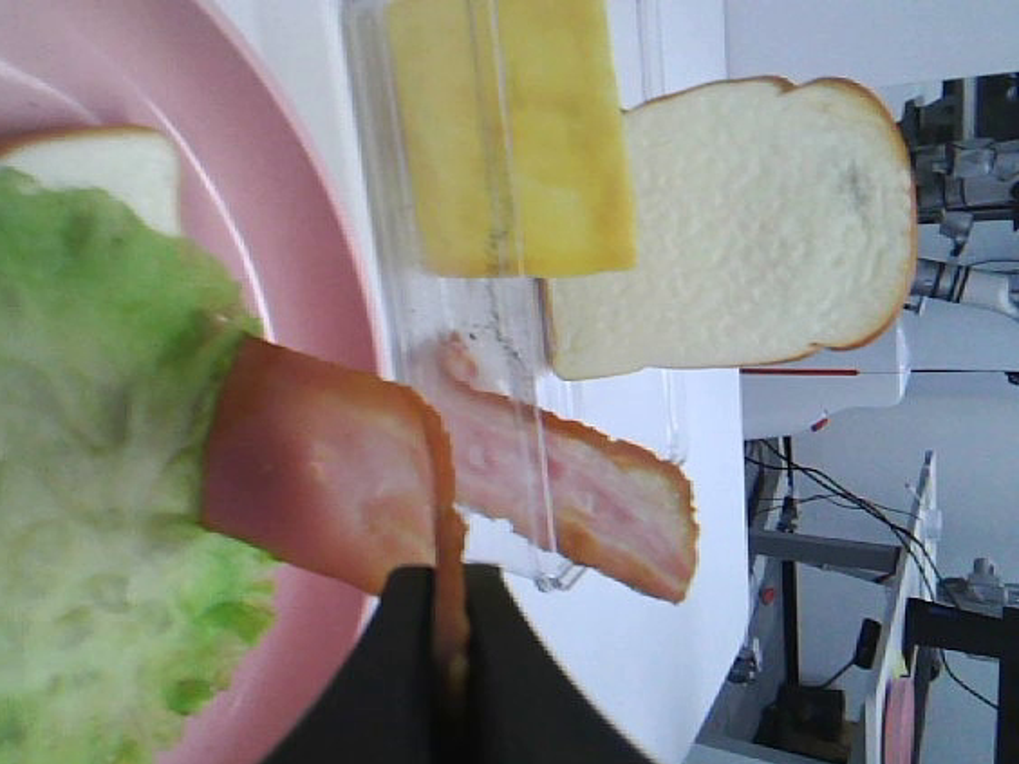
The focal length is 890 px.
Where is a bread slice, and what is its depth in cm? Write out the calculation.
Pixel: (775, 188)
Edges: (716, 84), (738, 364)
Size in pixels = √((738 - 716)² + (364 - 84)²) = 281 px
True size ≈ 10.2 cm
Distance = focal length · true size / size in pixels = 890 · 10.2 / 281 = 32.3 cm
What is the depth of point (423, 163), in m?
0.26
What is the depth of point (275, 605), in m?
0.22
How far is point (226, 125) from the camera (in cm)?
19.2
